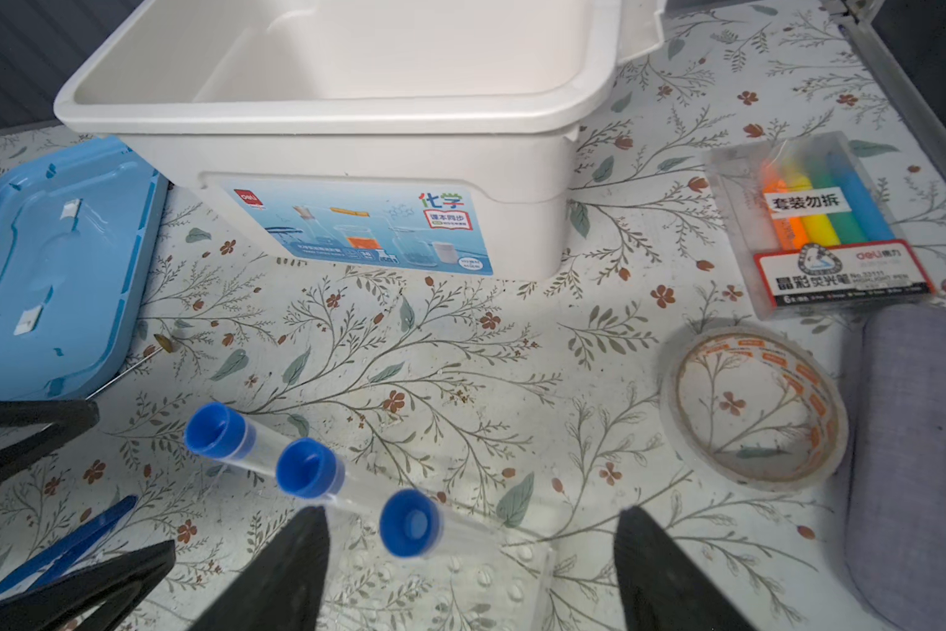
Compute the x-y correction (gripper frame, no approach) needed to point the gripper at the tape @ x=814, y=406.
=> right: 202 millimeters and down: 78 millimeters
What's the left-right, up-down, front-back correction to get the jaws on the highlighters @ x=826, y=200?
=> right: 254 millimeters, up: 9 millimeters and forward: 225 millimeters
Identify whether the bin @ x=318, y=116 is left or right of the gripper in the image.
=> left
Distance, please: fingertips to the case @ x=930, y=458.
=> 246 millimeters
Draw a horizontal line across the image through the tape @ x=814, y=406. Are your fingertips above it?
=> no
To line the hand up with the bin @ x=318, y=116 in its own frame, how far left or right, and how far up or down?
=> left: 68 millimeters and up: 68 millimeters
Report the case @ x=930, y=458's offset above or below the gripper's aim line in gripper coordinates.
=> down: 69 millimeters
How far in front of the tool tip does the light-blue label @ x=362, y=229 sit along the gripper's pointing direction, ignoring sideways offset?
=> 224 millimeters
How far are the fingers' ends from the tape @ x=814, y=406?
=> 250 millimeters
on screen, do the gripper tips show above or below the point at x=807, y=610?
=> above
